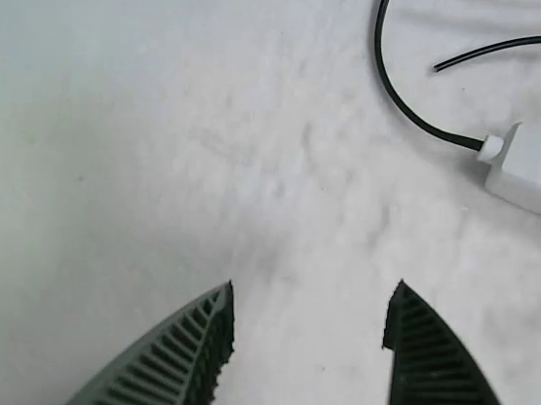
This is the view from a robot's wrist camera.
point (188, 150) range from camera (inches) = 7
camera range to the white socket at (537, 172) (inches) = 6
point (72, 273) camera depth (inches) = 7
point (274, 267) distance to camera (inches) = 7
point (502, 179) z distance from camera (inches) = 6
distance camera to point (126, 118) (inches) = 7
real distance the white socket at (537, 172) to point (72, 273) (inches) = 7
